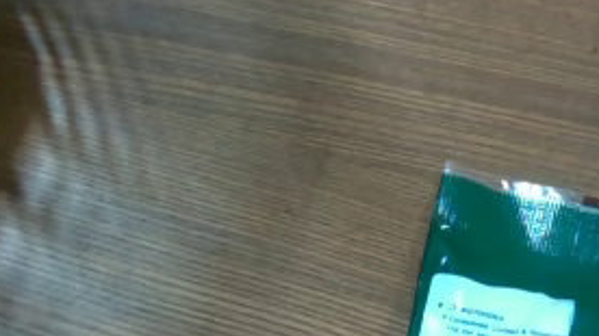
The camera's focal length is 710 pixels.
<question>What's the z-distance of the point at x=18, y=256 from the camera?</question>
<answer>271mm</answer>
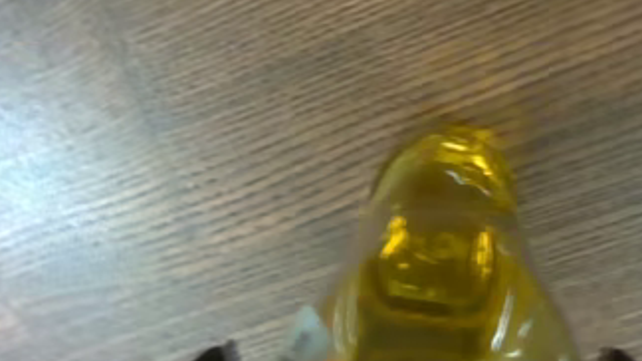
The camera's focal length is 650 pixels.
<question>What's the z-distance of the point at x=22, y=217 from the camera?</question>
<answer>237mm</answer>
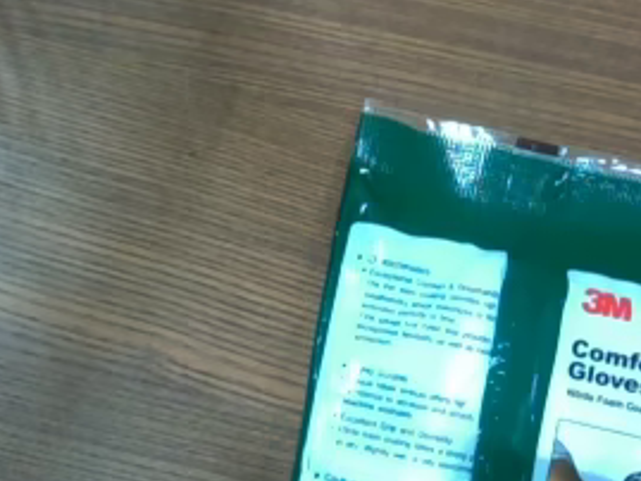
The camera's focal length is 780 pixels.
<question>What's the z-distance of the point at x=132, y=189 from the camera?</question>
<answer>261mm</answer>
